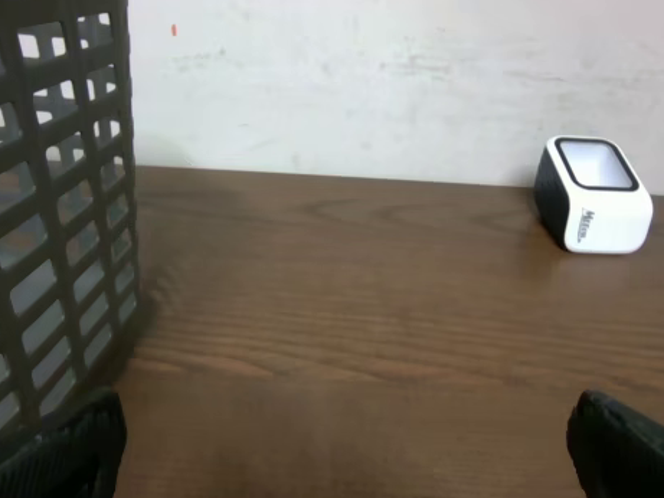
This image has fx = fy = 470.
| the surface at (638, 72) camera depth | 53.6cm |
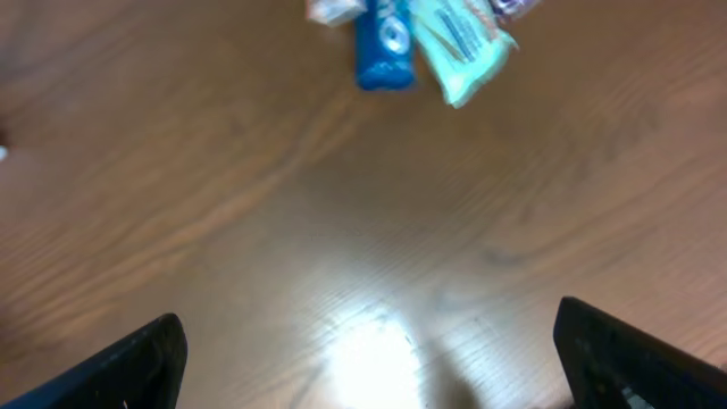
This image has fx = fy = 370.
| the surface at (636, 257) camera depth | 39.2cm |
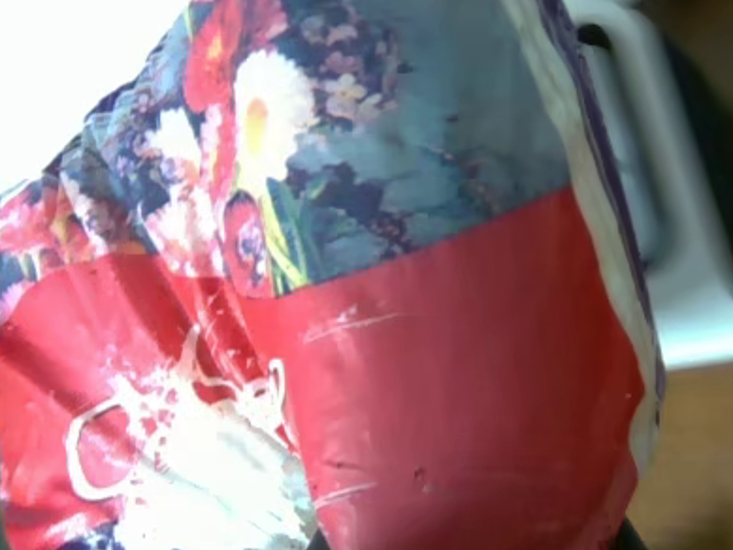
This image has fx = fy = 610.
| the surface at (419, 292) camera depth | 5.9cm |
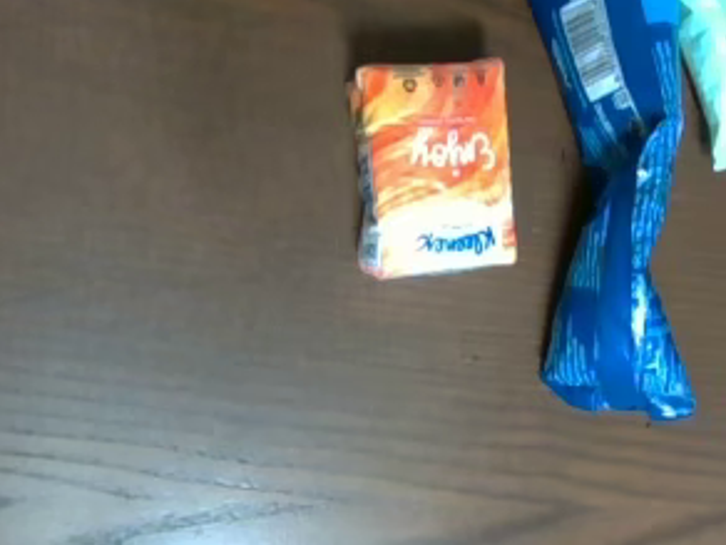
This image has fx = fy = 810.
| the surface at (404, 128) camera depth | 27.6cm |
